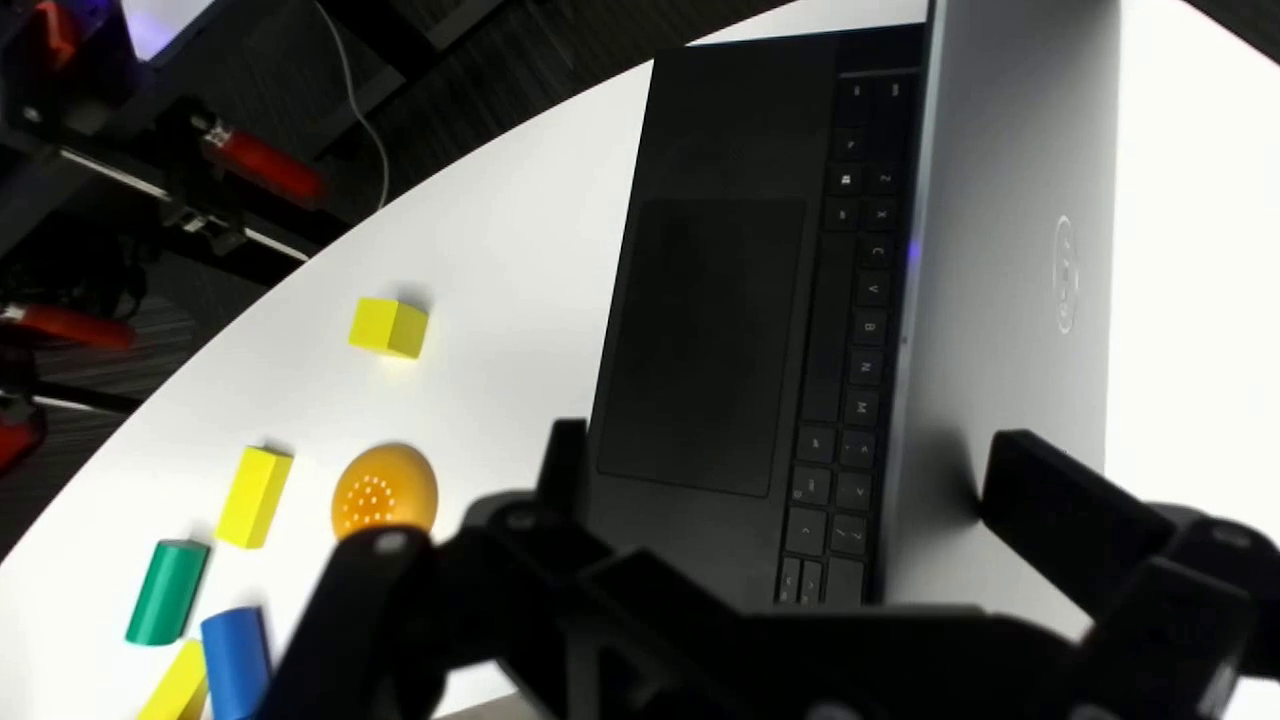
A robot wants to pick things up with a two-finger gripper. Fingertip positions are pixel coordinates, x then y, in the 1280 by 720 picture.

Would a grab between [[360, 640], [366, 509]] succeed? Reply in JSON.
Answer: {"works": false, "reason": "finger_hits_object"}

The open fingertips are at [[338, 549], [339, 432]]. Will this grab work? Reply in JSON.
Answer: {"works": false, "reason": "slips"}

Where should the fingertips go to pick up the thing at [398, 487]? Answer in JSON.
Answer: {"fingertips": [[380, 547], [388, 422]]}

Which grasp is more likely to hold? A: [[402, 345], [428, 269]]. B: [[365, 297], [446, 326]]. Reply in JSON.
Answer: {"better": "B", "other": "finger_hits_object"}

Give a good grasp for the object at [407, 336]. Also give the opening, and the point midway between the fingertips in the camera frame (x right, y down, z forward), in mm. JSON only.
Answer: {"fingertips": [[384, 367], [406, 298]], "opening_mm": 44, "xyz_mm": [-153, -18, 450]}

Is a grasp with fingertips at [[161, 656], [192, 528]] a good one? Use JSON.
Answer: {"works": true}

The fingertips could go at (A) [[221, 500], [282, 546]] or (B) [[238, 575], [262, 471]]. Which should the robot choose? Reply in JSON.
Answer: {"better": "A", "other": "finger_hits_object"}

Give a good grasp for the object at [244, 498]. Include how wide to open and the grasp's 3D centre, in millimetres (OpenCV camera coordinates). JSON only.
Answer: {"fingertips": [[225, 555], [270, 432]], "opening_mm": 80, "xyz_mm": [-253, 84, 468]}

